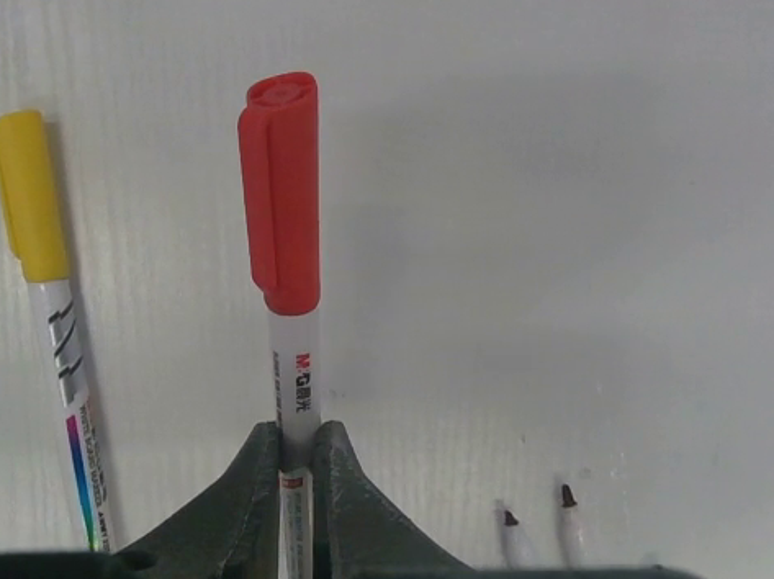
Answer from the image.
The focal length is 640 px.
<question>Looking through the camera, which side of the pen near (x=28, y=206) does the red cap near (x=280, y=116) sit on, right or left?</question>
<answer>Right.</answer>
<question>If the pen near (x=28, y=206) rolls and bumps the red cap near (x=280, y=116), does the red cap near (x=280, y=116) get pushed left or right as the camera sees it?</question>
<answer>Right.</answer>
